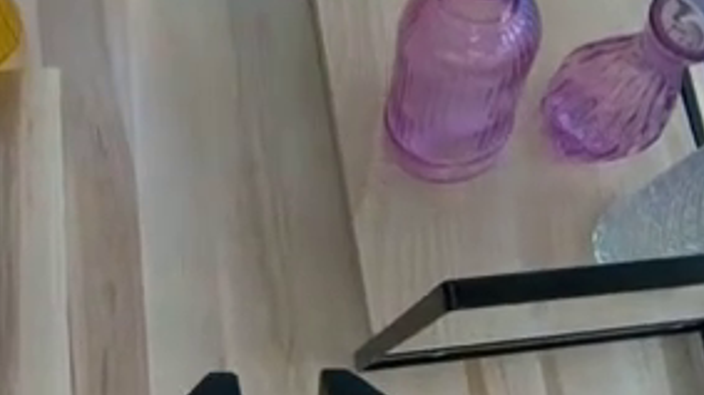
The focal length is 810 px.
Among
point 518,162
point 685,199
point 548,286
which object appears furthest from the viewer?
point 518,162

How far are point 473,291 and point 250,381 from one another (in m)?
0.192

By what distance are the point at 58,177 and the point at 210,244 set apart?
10.0 centimetres

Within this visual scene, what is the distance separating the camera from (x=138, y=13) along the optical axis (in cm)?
50.8

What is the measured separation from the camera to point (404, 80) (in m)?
0.391

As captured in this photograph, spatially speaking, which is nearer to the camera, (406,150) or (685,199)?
(685,199)

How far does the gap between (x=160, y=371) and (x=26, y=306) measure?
8.6cm

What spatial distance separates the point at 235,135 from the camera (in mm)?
492

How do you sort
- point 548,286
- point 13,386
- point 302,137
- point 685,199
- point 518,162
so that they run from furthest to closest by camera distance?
point 302,137 → point 518,162 → point 13,386 → point 685,199 → point 548,286

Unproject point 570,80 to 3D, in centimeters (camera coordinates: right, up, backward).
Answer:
(10.7, 5.8, -43.9)

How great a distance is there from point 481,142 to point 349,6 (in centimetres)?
12.7

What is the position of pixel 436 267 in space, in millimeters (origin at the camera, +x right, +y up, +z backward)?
(42, -37, -438)

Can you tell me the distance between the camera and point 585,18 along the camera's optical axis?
50.5cm

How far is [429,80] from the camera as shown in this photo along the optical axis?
0.373 meters

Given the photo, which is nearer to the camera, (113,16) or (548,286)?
(548,286)

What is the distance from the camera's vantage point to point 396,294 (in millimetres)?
428

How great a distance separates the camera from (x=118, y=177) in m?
0.469

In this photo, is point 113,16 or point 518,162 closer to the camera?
point 518,162

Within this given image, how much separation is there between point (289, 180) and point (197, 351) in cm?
11.7

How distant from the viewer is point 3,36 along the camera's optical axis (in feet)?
1.521

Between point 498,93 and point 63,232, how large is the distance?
25.1cm

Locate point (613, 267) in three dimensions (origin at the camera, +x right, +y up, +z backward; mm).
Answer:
(91, -26, -306)

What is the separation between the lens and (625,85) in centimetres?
41.3
